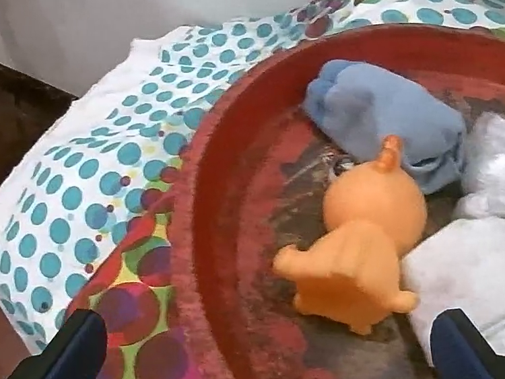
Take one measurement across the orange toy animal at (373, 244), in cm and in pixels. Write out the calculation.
Real span ≈ 6.8 cm
Endpoints: (319, 314), (418, 187)
Apparent span = √((418 - 319)² + (314 - 187)²) = 161 px
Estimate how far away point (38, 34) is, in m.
1.045
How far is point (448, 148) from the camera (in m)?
0.199
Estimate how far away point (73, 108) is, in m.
0.533
